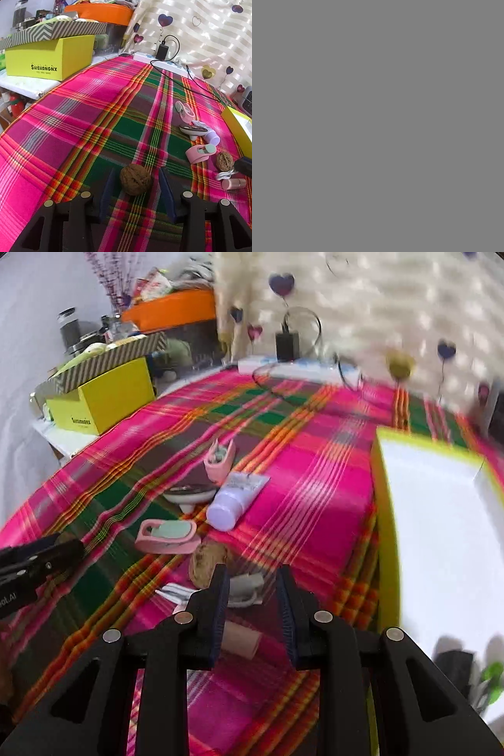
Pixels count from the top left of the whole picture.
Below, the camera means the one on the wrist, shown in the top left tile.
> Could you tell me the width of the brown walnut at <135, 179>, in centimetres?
2.8 centimetres
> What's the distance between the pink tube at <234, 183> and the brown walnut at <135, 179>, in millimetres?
144 millimetres
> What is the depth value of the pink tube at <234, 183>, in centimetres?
13.5 centimetres
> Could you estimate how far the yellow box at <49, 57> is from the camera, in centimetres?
18.4 centimetres
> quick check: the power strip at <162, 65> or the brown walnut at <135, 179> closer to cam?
The brown walnut
